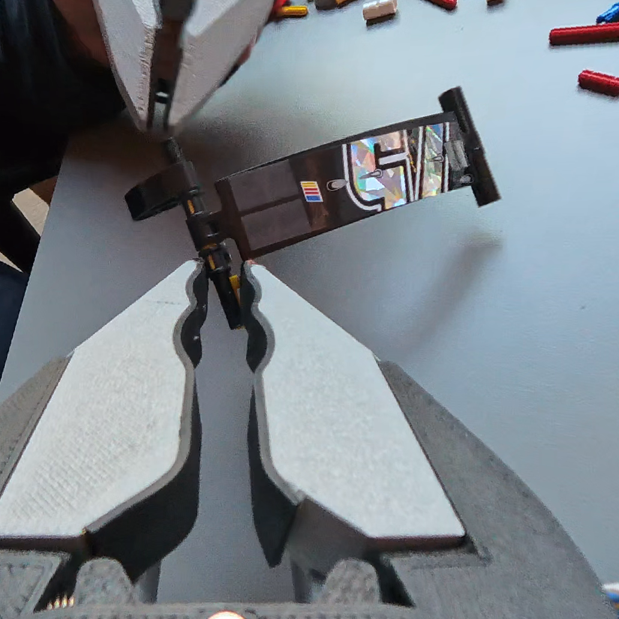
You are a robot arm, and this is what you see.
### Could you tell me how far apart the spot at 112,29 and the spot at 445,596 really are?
roughly 152 mm

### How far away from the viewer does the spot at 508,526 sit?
71 mm.

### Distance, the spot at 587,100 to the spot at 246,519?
~194 mm

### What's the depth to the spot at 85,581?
Depth: 54 mm.

